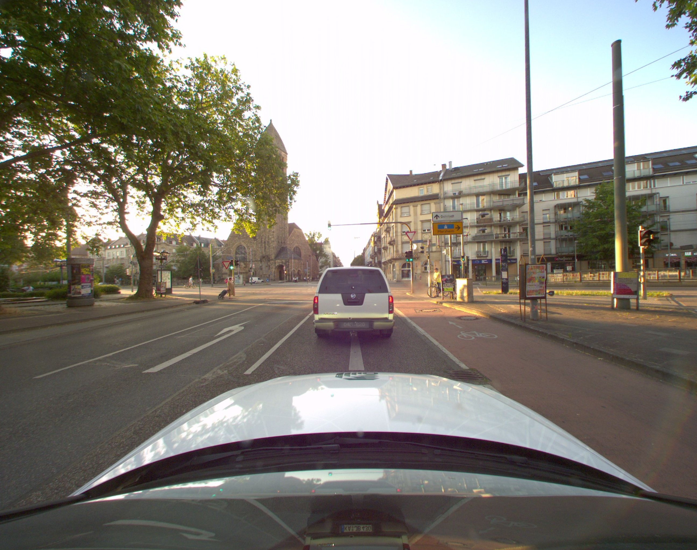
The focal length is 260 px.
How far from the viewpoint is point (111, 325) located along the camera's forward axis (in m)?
9.98

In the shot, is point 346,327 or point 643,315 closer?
point 346,327

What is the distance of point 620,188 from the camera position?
8.81 meters

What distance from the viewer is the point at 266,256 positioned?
77.8 meters

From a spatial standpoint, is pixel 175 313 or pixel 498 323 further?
pixel 175 313

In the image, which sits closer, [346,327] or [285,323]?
[346,327]

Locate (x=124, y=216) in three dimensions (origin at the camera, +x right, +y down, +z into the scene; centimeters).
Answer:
(-1779, -440, 2025)

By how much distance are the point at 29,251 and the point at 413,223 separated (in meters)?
61.2

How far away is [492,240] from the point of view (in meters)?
45.2

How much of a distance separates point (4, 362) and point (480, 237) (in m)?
49.8

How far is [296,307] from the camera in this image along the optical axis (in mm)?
12444

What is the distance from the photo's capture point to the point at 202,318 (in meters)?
10.4

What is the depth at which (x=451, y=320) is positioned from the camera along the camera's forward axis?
810 cm

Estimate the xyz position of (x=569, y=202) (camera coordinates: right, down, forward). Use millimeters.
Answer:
(35357, -11394, 42615)

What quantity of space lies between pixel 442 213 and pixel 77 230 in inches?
1169

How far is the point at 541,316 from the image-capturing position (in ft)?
24.6

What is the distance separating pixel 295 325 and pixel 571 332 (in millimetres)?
6835

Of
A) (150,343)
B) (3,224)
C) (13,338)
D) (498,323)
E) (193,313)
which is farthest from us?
(3,224)

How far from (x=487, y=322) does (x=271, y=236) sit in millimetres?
76685

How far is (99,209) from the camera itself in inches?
872

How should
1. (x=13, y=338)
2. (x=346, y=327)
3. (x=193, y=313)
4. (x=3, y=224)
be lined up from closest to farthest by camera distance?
(x=346, y=327)
(x=13, y=338)
(x=193, y=313)
(x=3, y=224)

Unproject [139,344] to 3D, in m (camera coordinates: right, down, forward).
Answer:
(-5.19, 1.69, 6.33)

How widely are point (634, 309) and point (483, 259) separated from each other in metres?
39.7
